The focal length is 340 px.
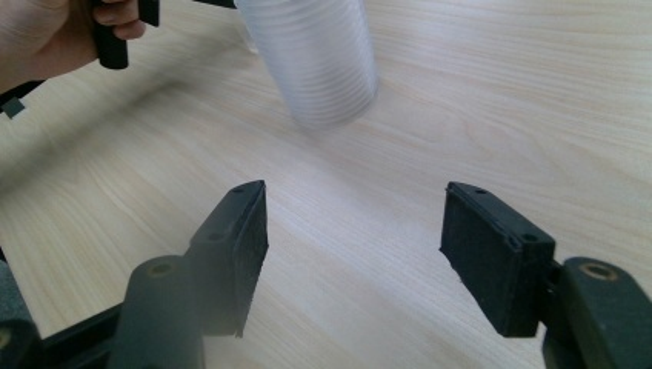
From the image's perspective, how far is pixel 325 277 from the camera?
173mm

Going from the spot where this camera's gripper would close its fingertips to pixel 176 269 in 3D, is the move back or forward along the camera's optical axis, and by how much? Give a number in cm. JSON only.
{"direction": "back", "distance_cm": 4.7}

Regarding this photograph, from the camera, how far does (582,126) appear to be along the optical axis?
18.0 cm

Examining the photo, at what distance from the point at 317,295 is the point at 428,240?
0.06m

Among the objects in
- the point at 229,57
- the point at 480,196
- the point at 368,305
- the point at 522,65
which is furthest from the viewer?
the point at 229,57

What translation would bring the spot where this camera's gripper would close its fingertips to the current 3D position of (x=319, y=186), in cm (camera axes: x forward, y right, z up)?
(9.5, -1.3, 0.5)

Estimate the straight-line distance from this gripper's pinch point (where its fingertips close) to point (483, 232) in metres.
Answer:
0.04

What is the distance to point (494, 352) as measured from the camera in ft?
0.44

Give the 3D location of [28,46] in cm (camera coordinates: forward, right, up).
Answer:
(24.6, -22.0, 10.2)

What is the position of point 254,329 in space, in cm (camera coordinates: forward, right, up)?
(16.8, -3.6, -7.3)

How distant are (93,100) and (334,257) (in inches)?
13.44

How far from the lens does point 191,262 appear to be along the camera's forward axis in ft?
0.23

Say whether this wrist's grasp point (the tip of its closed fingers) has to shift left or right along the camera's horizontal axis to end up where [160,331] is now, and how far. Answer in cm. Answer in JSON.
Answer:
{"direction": "left", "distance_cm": 3.4}

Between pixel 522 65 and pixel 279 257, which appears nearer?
pixel 279 257

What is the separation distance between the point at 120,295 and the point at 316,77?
17.9 centimetres

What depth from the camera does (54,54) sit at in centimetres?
27.0

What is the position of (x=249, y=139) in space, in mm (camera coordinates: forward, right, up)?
(251, -57, 34)

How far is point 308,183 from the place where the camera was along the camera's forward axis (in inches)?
8.32

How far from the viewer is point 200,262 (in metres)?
0.07

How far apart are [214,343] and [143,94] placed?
272mm

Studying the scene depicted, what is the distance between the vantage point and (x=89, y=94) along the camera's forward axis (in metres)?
0.37

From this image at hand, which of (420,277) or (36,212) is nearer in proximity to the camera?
(420,277)

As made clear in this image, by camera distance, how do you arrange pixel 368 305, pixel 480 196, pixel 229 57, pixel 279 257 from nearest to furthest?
pixel 480 196 → pixel 368 305 → pixel 279 257 → pixel 229 57

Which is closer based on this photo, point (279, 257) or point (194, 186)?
point (279, 257)

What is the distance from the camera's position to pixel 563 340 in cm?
6.4

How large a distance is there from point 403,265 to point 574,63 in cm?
16.8

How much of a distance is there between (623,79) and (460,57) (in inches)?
3.65
